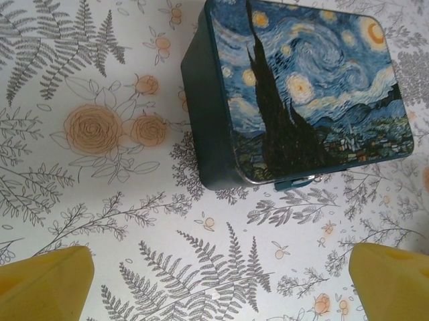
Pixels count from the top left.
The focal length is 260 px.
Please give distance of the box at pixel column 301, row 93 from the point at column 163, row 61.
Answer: 4.9 inches
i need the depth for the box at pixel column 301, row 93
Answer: 7.2 inches
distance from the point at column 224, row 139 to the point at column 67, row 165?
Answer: 4.5 inches
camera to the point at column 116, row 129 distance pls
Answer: 8.0 inches
